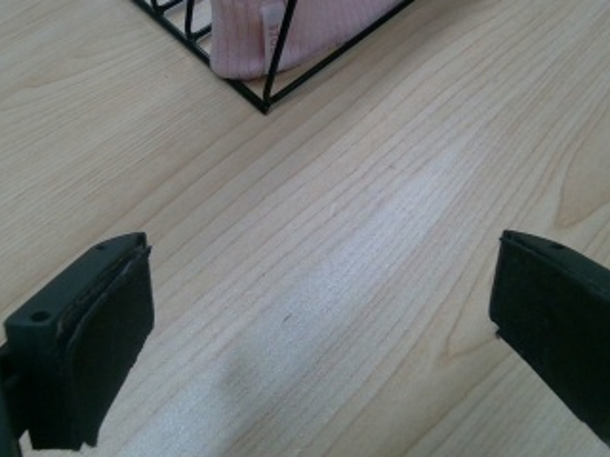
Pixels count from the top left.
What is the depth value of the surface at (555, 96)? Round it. Approximately 20 centimetres.
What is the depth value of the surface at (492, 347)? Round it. Approximately 15 centimetres.
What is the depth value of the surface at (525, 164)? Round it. Approximately 18 centimetres.
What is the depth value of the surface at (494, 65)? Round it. Approximately 21 centimetres.
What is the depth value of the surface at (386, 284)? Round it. Approximately 16 centimetres.
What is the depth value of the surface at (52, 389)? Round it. Approximately 6 centimetres.
